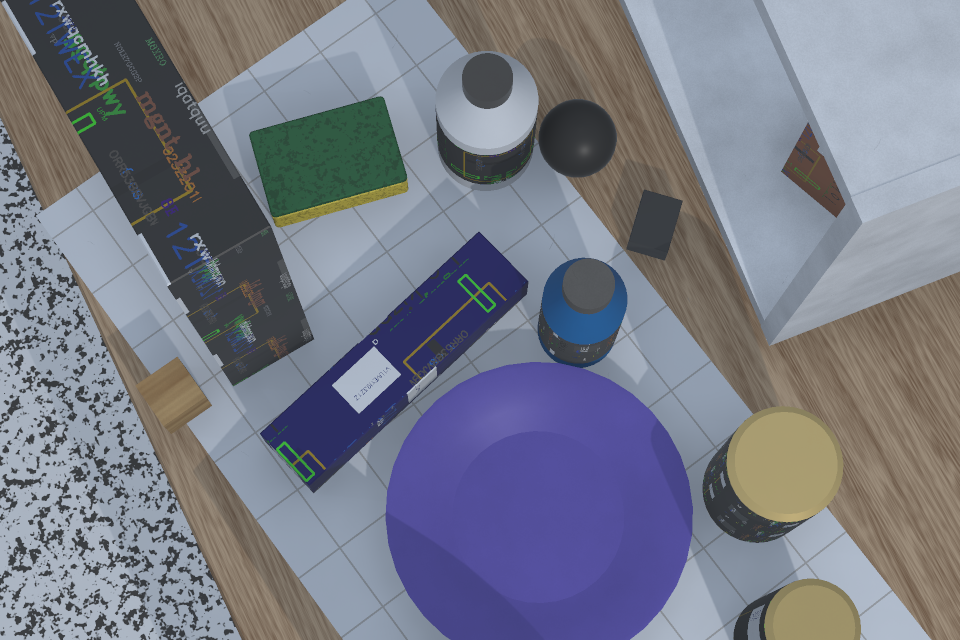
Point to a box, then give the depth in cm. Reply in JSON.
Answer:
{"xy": [169, 176], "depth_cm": 94.7}

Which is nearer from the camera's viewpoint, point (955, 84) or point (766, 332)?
point (955, 84)

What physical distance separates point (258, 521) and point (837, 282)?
386mm

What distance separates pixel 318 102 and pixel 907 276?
39.3 centimetres

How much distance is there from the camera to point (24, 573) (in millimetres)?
1810

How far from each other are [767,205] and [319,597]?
1.234 feet

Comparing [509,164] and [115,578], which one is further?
[115,578]

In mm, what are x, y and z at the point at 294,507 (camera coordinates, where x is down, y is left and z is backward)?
(117, 116, -1183)

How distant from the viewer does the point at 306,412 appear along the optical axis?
1159 mm

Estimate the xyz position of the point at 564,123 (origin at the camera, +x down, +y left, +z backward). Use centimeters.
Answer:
(-12.3, -5.3, -118.8)

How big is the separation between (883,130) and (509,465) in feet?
1.184

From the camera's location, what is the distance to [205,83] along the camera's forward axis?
1244 millimetres

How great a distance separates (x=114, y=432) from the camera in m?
1.840

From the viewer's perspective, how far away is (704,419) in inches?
47.12

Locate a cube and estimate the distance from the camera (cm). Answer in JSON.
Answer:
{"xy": [173, 395], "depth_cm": 116.6}

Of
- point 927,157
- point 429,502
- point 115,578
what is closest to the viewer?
point 927,157

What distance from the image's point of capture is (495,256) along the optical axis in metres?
1.182

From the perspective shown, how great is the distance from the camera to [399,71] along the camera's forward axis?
1.246 meters

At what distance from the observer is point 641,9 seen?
124.2 centimetres
